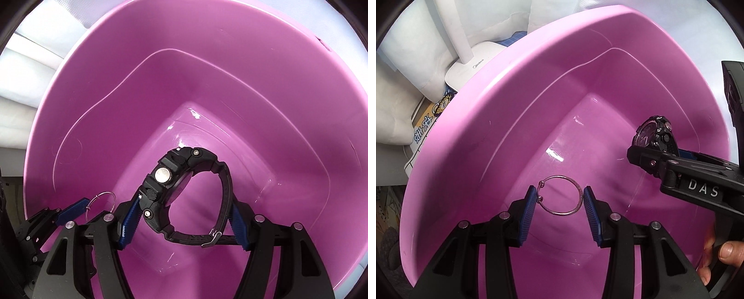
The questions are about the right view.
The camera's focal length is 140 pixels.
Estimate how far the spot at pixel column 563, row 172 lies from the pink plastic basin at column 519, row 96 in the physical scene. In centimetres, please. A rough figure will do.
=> Roughly 18 cm in a straight line.
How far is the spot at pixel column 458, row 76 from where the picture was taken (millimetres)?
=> The camera is 200 mm from the spot at pixel column 458, row 76.
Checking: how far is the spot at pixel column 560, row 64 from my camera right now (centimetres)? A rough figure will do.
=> About 7 cm from the camera.
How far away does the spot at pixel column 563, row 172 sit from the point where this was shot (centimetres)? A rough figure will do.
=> Approximately 23 cm.
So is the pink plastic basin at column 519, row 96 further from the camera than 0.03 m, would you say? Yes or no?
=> Yes
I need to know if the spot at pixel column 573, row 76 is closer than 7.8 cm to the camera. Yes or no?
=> No
